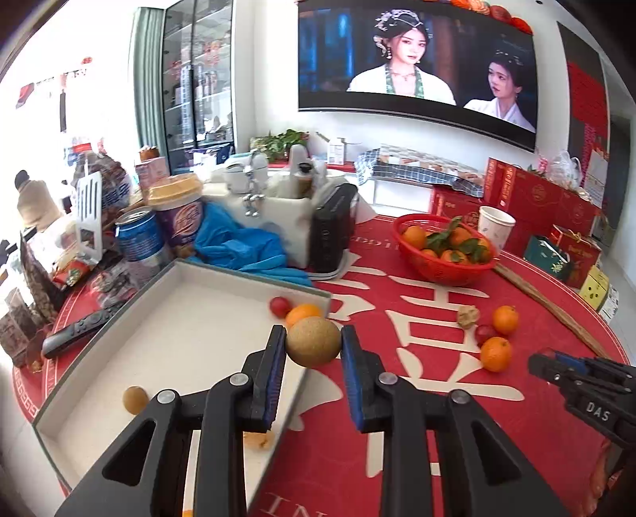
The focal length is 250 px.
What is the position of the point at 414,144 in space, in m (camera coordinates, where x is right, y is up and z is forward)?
(0.776, 0.960, 1.542)

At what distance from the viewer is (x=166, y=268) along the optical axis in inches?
10.69

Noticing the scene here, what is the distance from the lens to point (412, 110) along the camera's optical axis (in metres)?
1.355

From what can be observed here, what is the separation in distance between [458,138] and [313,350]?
197.5 cm

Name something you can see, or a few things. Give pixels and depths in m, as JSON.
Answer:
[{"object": "round brown fruit", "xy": [313, 341], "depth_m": 0.107}]

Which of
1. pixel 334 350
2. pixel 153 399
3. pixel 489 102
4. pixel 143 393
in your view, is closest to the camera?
pixel 153 399

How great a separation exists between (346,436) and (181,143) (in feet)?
8.665

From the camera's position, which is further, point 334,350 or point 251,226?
point 251,226

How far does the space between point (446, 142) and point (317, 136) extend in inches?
39.89

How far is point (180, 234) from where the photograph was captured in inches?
11.46

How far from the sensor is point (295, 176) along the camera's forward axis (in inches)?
10.74

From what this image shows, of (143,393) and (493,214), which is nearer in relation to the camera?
(143,393)

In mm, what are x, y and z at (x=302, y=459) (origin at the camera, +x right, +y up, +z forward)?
(-7, -137, 140)

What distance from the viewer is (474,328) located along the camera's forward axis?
0.777 feet

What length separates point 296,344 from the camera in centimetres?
10.9

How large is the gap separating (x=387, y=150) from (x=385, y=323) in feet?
5.164

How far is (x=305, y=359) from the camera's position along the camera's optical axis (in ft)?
0.353

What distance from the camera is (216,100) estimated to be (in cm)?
159.8
